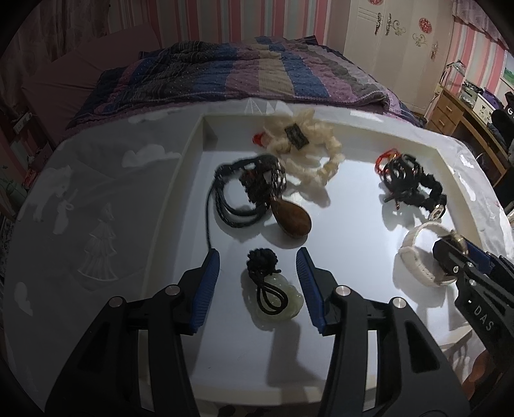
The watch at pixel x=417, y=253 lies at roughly 120 millimetres from the camera.
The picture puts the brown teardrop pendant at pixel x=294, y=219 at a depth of 144 millimetres.
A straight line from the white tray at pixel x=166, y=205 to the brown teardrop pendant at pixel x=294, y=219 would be 92 millimetres long.
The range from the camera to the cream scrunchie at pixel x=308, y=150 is 187 millimetres.
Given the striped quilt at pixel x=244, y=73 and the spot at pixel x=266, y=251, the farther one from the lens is the striped quilt at pixel x=244, y=73.
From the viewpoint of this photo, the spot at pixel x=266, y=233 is 155 millimetres away.
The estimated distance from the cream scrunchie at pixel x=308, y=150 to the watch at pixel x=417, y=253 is 142 millimetres.
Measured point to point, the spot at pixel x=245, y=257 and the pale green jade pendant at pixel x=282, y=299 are 44 millimetres apart.
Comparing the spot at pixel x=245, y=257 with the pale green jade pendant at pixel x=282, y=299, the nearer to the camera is the pale green jade pendant at pixel x=282, y=299.
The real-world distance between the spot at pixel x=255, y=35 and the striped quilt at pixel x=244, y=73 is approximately 1673 millimetres.
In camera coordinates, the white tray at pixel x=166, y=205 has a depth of 129 millimetres.
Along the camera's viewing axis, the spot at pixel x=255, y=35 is 1810 millimetres out.
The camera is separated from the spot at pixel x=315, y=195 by 177 millimetres.
